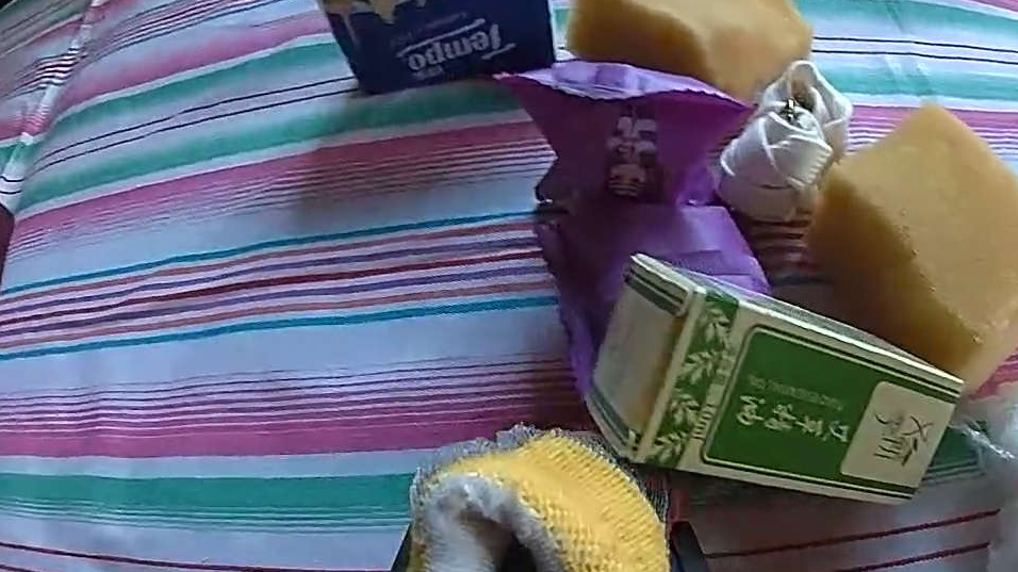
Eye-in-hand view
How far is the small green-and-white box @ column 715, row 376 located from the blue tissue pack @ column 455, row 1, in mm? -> 155
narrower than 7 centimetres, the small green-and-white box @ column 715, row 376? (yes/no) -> Yes.
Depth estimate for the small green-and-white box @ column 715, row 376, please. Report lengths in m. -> 0.106
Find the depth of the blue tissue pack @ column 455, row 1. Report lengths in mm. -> 187
